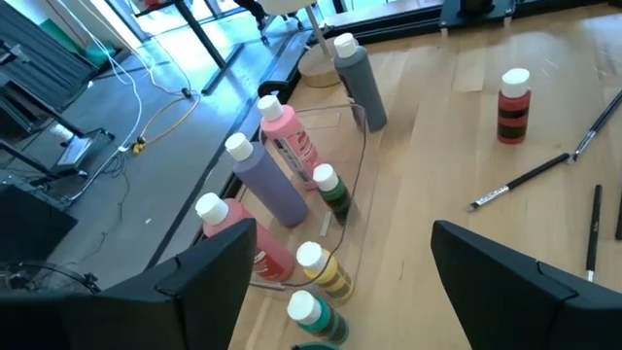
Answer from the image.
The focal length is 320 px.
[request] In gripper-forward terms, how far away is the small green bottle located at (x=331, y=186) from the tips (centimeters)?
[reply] 25.4 centimeters.
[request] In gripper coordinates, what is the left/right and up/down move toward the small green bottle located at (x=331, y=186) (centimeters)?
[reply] 1.0 centimeters to the right / 8.2 centimeters down.
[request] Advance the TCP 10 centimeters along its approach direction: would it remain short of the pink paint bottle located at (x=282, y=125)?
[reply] Yep.
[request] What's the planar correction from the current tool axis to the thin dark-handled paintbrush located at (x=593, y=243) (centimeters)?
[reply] 26.8 centimeters to the right / 11.2 centimeters down.
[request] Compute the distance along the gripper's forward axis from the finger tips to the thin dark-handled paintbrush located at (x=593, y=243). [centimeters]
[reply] 17.4 centimeters.
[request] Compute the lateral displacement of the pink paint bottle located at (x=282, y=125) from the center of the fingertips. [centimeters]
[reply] 5.2 centimeters to the left.
